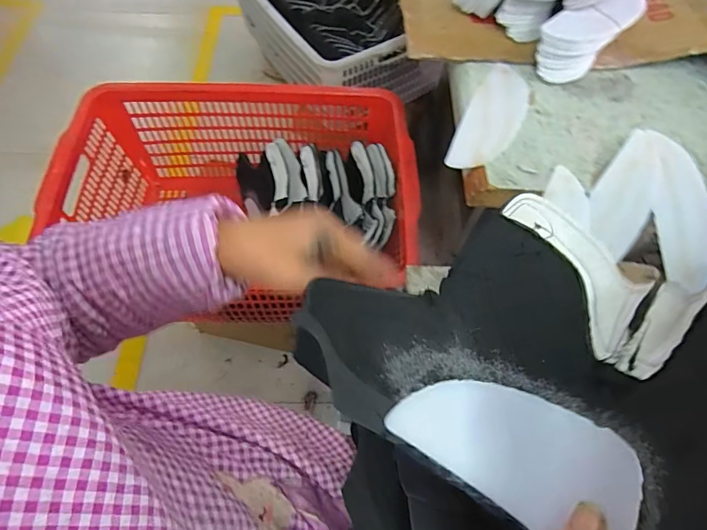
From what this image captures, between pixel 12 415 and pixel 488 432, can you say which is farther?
pixel 488 432

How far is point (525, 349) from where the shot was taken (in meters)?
0.28

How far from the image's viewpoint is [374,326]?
30.4 centimetres

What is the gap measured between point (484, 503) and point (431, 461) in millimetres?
39

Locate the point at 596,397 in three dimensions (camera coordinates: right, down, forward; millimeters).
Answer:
(148, 81, 265)

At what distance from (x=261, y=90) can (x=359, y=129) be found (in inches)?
7.86

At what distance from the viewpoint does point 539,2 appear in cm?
63.9

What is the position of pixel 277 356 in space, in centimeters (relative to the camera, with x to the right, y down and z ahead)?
(-20.0, 24.1, 114.6)

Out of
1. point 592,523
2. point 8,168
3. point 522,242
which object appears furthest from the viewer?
point 8,168

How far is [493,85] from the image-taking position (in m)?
0.61

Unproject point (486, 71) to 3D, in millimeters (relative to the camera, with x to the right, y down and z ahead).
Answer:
(191, -278, 627)

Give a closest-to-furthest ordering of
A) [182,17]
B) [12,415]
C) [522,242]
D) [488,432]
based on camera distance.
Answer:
[12,415]
[488,432]
[522,242]
[182,17]

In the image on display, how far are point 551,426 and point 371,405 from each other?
0.11m

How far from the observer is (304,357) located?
114.3 cm

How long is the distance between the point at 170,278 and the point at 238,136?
0.65 meters

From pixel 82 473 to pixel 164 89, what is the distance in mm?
762

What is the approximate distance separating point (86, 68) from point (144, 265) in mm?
1840

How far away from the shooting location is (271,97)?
0.81 metres

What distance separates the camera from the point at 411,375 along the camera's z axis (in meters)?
0.29

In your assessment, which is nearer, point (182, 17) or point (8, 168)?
point (8, 168)

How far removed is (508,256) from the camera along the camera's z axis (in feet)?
1.01

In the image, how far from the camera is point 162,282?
1.051ft

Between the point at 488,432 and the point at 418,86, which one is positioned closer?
the point at 488,432
